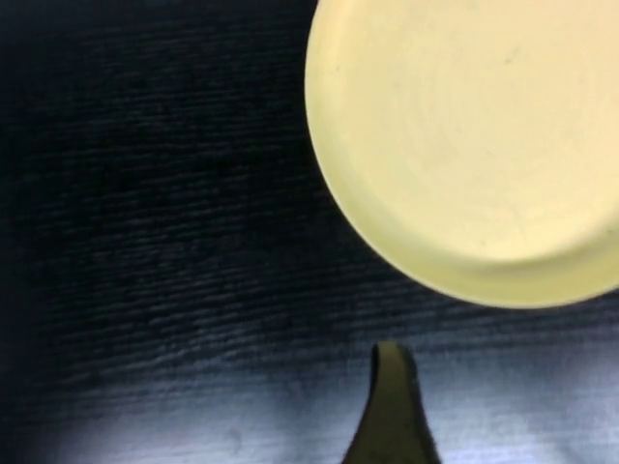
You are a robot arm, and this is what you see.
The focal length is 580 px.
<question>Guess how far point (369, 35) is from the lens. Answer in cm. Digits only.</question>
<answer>26.9</answer>
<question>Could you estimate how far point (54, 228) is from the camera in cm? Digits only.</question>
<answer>27.9</answer>
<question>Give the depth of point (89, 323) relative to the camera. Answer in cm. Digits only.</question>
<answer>28.4</answer>
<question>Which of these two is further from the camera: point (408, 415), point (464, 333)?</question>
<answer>point (464, 333)</answer>
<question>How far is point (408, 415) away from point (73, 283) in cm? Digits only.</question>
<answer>23.4</answer>
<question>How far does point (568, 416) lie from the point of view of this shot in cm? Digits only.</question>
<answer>28.8</answer>
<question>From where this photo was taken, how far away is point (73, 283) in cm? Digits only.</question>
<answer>28.2</answer>
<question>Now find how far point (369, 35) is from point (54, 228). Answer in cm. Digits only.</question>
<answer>17.3</answer>
